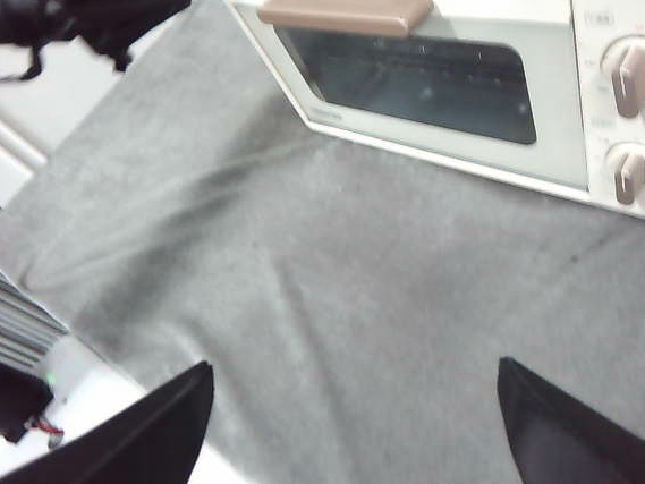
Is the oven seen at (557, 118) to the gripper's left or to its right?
right
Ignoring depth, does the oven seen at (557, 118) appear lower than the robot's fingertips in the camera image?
no
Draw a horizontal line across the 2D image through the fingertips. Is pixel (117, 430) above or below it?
below
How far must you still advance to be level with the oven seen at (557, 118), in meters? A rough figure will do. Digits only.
0.22
